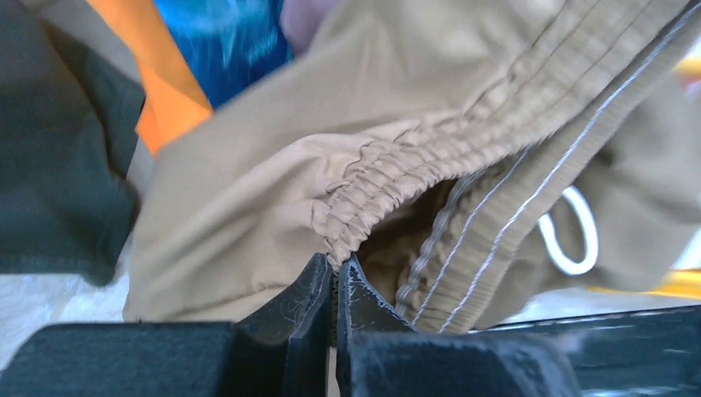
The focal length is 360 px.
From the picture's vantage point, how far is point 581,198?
22.3cm

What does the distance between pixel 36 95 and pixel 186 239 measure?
176 millimetres

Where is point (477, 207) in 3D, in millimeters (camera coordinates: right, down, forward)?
(57, 2, 168)

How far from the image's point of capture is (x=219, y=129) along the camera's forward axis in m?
0.211

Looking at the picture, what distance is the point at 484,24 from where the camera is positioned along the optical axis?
168mm

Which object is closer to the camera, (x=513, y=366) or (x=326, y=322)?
(x=513, y=366)

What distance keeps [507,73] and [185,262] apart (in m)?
0.189

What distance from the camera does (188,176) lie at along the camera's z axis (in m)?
0.211

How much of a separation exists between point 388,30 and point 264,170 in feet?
0.341

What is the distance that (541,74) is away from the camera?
156 mm

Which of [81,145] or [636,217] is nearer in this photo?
[636,217]

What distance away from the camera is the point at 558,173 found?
0.159 meters

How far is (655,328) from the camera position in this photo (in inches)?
12.03

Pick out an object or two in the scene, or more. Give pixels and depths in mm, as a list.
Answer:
- waistband (388, 178): 151 mm

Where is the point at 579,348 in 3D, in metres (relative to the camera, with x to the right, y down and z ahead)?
(0.194, 0.127, 0.305)

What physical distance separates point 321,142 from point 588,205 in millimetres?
174

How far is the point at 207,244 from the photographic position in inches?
7.44

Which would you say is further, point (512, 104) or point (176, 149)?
point (176, 149)
